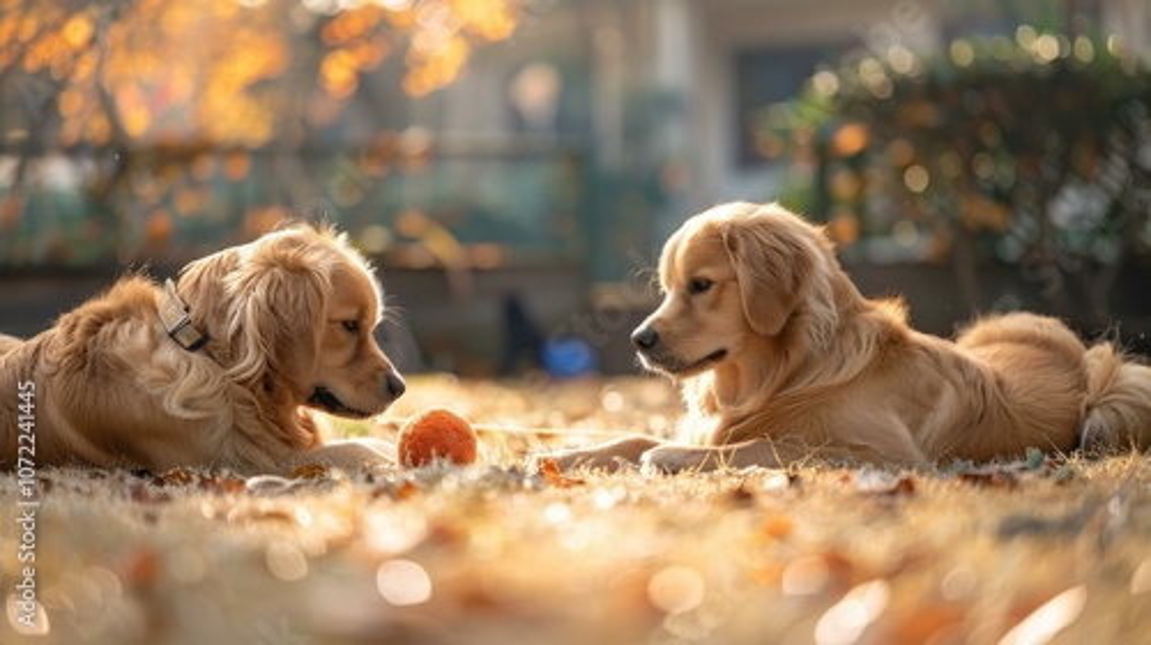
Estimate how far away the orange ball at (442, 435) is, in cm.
580.5
